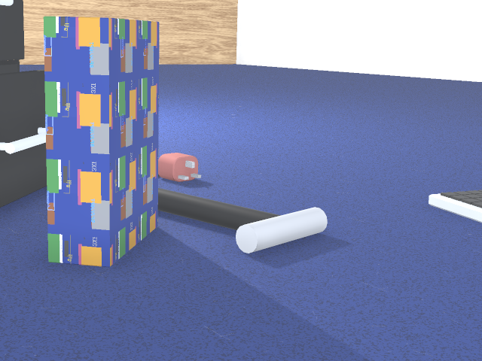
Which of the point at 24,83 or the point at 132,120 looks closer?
the point at 132,120

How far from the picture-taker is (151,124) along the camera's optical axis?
2.444 feet

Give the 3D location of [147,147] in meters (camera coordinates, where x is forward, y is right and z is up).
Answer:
(0.737, -0.090, 0.033)

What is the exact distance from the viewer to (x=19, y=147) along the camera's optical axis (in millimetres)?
782

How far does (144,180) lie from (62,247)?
0.11 metres

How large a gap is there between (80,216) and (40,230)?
0.445 ft

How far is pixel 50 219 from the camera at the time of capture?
2.132 feet

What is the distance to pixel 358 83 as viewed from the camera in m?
3.43

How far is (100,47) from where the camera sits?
61.5 centimetres

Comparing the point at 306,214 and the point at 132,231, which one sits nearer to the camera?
the point at 132,231

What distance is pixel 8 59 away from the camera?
3.185 feet

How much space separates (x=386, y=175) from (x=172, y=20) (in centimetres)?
392.7

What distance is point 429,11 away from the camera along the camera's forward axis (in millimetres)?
4009

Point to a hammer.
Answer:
[238, 216]

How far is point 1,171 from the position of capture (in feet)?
2.69

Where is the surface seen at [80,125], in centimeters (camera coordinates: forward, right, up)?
(63.0, -13.3, 4.6)

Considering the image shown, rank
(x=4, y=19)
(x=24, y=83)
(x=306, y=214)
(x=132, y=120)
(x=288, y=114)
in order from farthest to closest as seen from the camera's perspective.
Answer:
(x=288, y=114)
(x=4, y=19)
(x=24, y=83)
(x=306, y=214)
(x=132, y=120)

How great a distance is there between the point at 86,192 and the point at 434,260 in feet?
1.05
